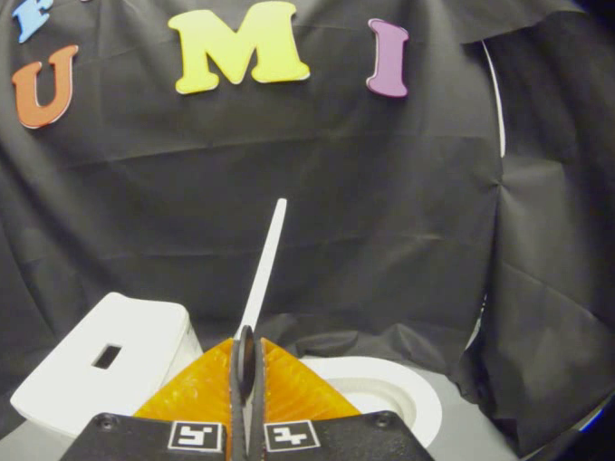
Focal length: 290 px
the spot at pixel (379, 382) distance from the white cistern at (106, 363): 50.4 centimeters
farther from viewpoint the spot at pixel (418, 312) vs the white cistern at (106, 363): The spot at pixel (418, 312)
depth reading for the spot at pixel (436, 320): 112.6 centimeters
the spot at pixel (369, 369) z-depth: 54.2 centimeters
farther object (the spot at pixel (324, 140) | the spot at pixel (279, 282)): The spot at pixel (279, 282)
